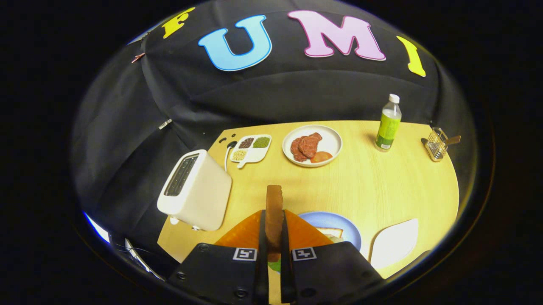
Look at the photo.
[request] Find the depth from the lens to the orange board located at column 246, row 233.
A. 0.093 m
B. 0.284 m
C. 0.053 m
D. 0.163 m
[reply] A
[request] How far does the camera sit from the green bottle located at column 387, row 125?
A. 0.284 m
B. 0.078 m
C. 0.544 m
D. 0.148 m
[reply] A
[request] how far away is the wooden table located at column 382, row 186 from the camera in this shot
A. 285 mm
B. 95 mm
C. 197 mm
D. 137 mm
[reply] A
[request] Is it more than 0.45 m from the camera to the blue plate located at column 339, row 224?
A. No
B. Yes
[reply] A
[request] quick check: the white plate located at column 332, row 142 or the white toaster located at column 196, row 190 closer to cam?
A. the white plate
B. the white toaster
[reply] B
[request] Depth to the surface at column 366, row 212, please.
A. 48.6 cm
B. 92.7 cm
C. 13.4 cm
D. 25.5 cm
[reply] D
